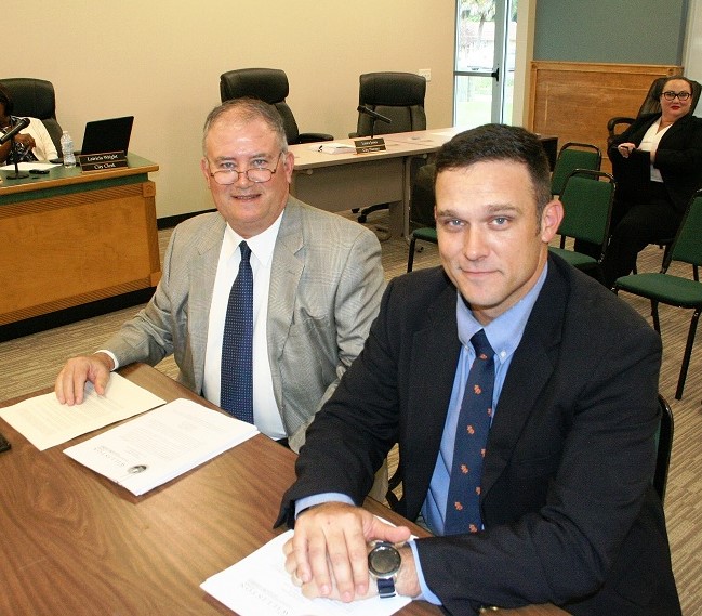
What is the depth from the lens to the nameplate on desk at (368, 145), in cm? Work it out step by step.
Opposite edges: (354, 147), (385, 143)
Actual size across the view ≈ 22.4 cm
Size in pixels = √((385 - 354)² + (147 - 143)²) = 31 px
Focal length ≈ 740 px
Distance = focal length · actual size / size in pixels = 740 · 22.4 / 31 = 534.7 cm
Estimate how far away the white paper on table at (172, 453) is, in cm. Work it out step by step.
Opposite edges: (64, 452), (257, 431)
Actual size across the view ≈ 38.8 cm
Size in pixels = √((257 - 64)² + (452 - 431)²) = 194 px
Distance = focal length · actual size / size in pixels = 740 · 38.8 / 194 = 148.0 cm
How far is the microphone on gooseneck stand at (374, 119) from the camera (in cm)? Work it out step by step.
Opposite edges: (359, 105), (374, 135)
Actual size across the view ≈ 27.0 cm
Size in pixels = √((374 - 359)² + (135 - 105)²) = 34 px
Distance = focal length · actual size / size in pixels = 740 · 27.0 / 34 = 587.6 cm
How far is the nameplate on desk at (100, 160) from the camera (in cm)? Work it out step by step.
Opposite edges: (79, 163), (127, 159)
Actual size across the view ≈ 27.7 cm
Size in pixels = √((127 - 79)² + (163 - 159)²) = 48 px
Distance = focal length · actual size / size in pixels = 740 · 27.7 / 48 = 427.0 cm
